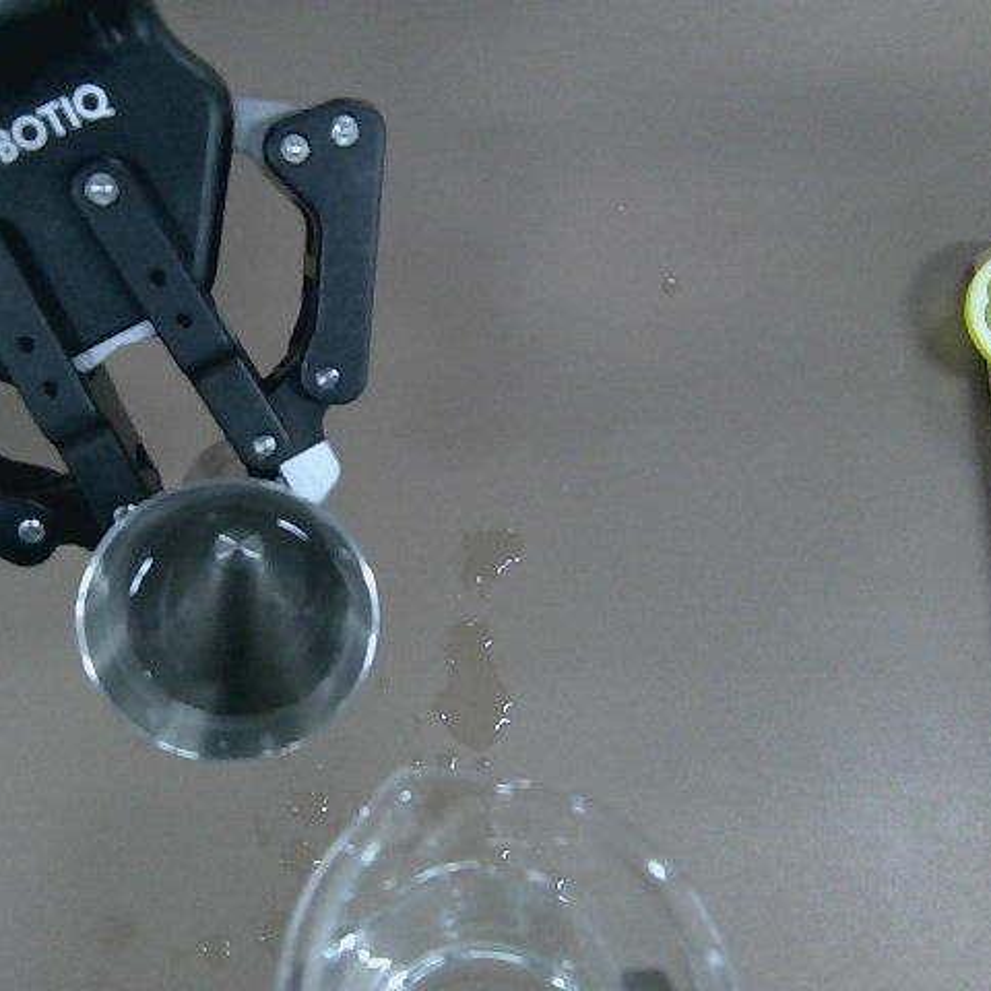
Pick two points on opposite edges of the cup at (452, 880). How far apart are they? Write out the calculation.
Real size ≈ 14.0 cm
Edges: (310, 880), (684, 880)
Size in the image = 684 − 310 = 374 px
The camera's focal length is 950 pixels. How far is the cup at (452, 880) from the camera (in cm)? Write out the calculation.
Depth = focal length × real size ÷ size in the image = 950 × 14.0 ÷ 374 = 35.6 cm
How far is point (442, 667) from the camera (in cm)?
36.1
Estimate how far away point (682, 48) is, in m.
0.40
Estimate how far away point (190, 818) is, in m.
0.35
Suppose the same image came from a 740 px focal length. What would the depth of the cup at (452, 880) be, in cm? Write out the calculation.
Depth = focal length × real size ÷ size in the image = 740 × 14.0 ÷ 374 = 27.7 cm
